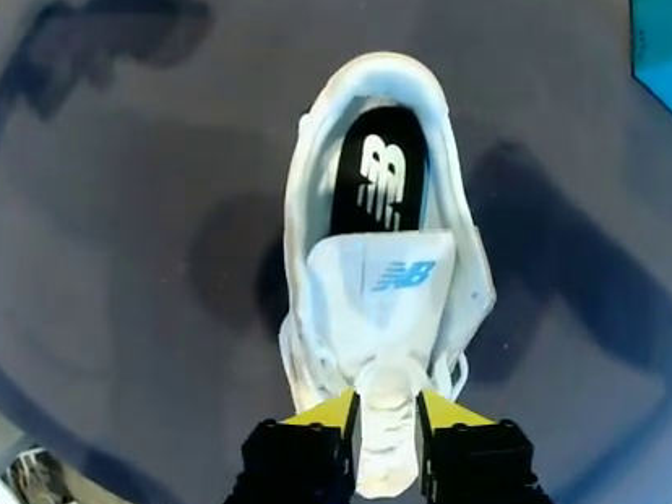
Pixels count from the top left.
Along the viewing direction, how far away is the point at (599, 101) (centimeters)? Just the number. 24.0
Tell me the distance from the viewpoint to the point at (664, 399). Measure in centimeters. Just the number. 27.1
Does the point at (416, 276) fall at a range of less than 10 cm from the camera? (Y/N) N
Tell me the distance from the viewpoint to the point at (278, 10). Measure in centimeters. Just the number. 23.0
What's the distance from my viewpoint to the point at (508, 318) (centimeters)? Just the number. 25.4
